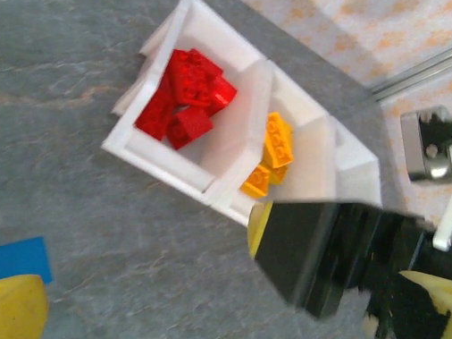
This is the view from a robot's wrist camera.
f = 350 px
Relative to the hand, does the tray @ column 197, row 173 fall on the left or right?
Left

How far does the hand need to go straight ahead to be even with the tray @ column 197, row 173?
22.4 cm

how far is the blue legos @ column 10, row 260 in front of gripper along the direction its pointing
10.0 cm

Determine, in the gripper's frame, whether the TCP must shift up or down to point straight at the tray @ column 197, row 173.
Down

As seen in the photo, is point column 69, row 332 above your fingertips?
No

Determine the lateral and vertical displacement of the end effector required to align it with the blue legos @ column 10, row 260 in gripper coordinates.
Left: 13.0 cm, down: 8.1 cm

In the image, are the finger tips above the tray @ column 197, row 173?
No

